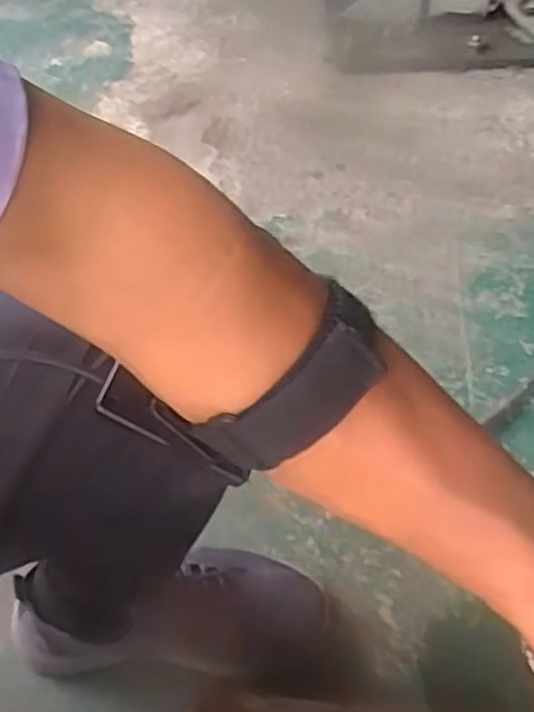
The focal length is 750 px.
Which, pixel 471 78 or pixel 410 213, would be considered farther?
pixel 471 78

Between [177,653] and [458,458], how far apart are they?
0.443m

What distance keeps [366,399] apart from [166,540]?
175mm

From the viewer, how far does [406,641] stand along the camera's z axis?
0.693 m

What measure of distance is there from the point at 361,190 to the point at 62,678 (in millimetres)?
675

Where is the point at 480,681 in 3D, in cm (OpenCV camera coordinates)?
(17.5, 26.4, 66.7)

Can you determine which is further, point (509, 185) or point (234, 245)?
point (509, 185)

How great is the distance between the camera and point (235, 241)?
229 millimetres

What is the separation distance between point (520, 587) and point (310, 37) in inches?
41.17

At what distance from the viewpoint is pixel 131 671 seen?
671mm

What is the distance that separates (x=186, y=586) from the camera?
0.637 meters

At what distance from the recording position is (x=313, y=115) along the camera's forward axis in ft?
3.625

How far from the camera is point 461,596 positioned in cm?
70.7

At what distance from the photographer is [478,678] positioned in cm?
66.9

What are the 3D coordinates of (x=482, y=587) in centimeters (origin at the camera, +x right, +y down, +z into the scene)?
(7.1, 7.5, 26.4)

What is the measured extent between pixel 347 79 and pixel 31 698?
0.897 m

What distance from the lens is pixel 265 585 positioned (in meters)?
0.670

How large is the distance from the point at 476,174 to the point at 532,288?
21.1cm

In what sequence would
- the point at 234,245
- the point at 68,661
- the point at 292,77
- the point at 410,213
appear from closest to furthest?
the point at 234,245 < the point at 68,661 < the point at 410,213 < the point at 292,77

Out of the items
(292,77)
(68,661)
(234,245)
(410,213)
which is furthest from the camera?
(292,77)

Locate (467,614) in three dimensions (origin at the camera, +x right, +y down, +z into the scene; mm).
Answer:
(174, 221, 696)

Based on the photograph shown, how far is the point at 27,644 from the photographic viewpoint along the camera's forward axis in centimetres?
64.4
